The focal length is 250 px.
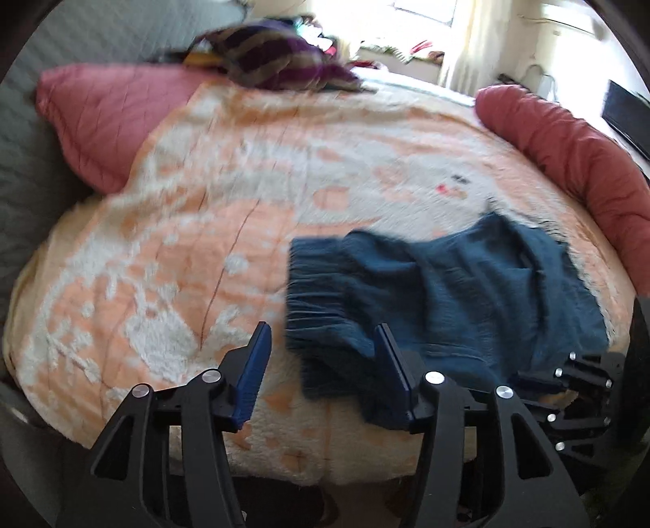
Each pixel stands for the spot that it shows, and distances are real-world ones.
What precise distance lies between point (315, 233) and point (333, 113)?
394 mm

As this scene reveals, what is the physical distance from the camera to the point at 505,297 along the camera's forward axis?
0.624ft

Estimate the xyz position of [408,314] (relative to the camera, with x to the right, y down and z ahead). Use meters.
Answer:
(0.056, 0.031, 0.154)

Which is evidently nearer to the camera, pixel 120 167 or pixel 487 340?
pixel 487 340

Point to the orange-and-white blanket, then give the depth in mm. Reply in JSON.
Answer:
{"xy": [202, 243], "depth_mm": 222}

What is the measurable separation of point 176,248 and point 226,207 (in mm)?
82

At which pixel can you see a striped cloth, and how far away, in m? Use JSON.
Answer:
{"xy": [276, 61], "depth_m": 0.481}

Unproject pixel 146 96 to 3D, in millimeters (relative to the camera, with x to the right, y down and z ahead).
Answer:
(-312, -302, 277)

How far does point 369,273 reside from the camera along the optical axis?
15.7 cm

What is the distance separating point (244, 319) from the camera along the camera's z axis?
17.8 centimetres

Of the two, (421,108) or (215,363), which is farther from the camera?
(421,108)

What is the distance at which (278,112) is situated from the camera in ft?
1.52

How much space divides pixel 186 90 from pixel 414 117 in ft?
1.94

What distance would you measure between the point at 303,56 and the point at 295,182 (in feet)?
1.73

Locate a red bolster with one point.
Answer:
(569, 150)

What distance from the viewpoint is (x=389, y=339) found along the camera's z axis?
96 millimetres

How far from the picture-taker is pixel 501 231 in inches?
10.11

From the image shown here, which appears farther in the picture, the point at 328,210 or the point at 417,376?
the point at 328,210

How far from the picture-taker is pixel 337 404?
0.490 feet

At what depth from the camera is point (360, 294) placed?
0.489 ft

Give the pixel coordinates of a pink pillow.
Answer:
(109,118)
